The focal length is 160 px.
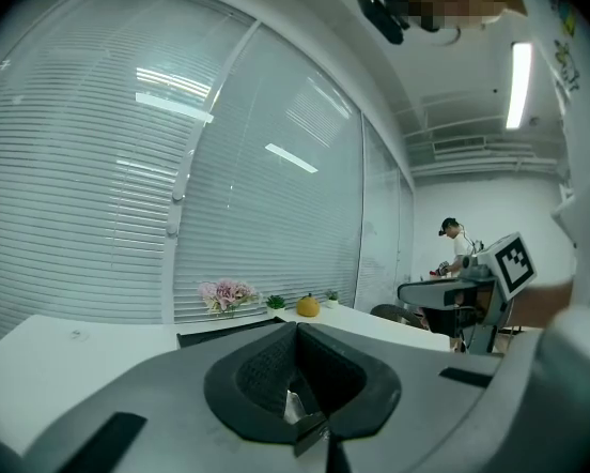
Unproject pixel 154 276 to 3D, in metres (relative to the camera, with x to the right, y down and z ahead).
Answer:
(-0.391, 0.107, 0.354)

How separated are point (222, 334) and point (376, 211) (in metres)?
1.377

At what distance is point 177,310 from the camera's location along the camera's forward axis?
39.1 cm

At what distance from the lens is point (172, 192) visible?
0.388 m

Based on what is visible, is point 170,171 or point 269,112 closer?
point 170,171

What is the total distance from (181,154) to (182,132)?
8.0cm

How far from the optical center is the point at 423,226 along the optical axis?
2.353 m

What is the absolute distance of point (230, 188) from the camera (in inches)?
20.33

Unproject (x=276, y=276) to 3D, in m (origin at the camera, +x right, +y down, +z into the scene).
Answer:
(-0.076, 0.162, 0.635)

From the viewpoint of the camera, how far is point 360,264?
110.5 centimetres

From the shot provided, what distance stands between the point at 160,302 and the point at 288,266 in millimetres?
479

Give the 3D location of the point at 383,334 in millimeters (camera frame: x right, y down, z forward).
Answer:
(316, 344, 476)

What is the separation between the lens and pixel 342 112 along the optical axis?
39.27 inches

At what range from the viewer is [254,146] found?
57.4 centimetres

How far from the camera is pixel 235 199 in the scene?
530 mm

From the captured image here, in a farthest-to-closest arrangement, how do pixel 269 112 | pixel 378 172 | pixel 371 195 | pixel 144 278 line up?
pixel 378 172 > pixel 371 195 > pixel 269 112 > pixel 144 278

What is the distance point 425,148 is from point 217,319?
3.540m

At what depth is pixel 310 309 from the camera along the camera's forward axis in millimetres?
606

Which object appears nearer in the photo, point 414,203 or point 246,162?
point 246,162

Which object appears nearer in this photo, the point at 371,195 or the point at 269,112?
the point at 269,112

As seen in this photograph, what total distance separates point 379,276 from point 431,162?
2.364m

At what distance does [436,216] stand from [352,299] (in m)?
2.454

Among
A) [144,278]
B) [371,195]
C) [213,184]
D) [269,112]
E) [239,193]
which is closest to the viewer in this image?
[144,278]
